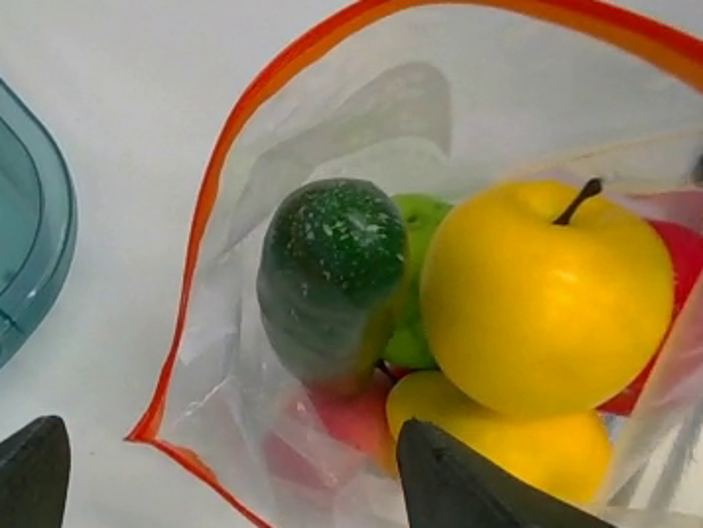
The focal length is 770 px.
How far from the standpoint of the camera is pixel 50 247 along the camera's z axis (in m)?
0.35

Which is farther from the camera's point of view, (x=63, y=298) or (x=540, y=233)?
(x=63, y=298)

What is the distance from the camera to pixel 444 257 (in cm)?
25.3

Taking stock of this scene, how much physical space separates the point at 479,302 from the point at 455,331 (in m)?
0.01

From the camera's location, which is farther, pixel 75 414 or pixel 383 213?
pixel 75 414

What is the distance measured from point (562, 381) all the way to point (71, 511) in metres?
0.27

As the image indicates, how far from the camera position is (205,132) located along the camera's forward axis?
0.48 metres

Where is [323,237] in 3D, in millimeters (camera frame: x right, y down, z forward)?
(-8, -7, 203)

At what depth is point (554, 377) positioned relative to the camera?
0.788 ft

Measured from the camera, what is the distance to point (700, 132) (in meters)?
0.20

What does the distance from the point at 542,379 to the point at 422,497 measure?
11.8cm

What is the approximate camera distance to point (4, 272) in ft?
1.40

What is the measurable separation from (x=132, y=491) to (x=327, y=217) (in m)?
0.25

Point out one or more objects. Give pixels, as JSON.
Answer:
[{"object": "dark green cucumber", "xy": [329, 272]}]

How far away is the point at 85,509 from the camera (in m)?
0.38

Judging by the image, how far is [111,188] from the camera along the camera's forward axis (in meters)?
0.46

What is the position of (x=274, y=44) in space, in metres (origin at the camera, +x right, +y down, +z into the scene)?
(-0.051, -0.141, 0.508)

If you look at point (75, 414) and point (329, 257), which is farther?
point (75, 414)
